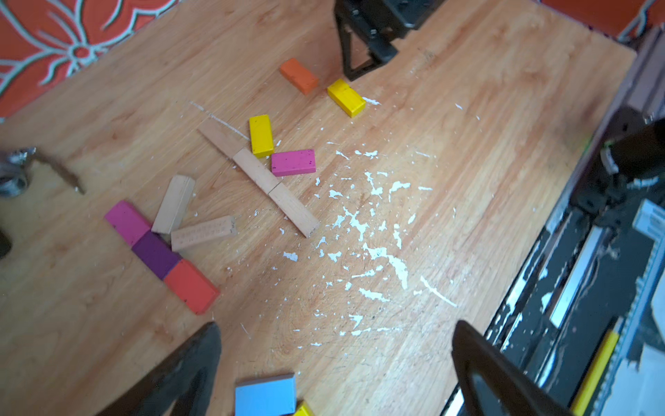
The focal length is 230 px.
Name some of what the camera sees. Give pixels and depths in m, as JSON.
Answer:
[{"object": "light blue block", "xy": [265, 396], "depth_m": 0.241}, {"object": "yellow block", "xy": [260, 135], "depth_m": 0.337}, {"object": "magenta block", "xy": [293, 162], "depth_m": 0.324}]

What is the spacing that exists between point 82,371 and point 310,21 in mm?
569

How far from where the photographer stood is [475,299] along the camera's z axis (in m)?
0.284

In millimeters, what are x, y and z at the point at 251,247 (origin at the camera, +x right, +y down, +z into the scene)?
(-110, 57, 302)

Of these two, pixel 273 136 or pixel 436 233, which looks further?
pixel 273 136

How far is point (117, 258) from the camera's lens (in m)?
0.298

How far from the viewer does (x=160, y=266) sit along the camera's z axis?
28.1 cm

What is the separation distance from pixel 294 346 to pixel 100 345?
223 millimetres

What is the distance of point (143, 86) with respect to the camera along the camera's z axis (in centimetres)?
38.4

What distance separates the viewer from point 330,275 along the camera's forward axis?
0.291 meters

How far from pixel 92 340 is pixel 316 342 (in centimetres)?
25.9

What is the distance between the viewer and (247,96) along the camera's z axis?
0.378 metres

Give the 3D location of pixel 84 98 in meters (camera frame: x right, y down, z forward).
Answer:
(-0.409, -0.155, 0.376)

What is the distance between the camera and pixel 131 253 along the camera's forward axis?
0.984ft

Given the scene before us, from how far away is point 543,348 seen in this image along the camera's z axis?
0.881 ft

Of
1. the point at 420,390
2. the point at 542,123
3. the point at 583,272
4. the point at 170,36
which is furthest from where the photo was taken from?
the point at 170,36

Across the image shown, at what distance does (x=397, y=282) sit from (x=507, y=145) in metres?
0.259

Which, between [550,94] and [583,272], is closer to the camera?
[583,272]
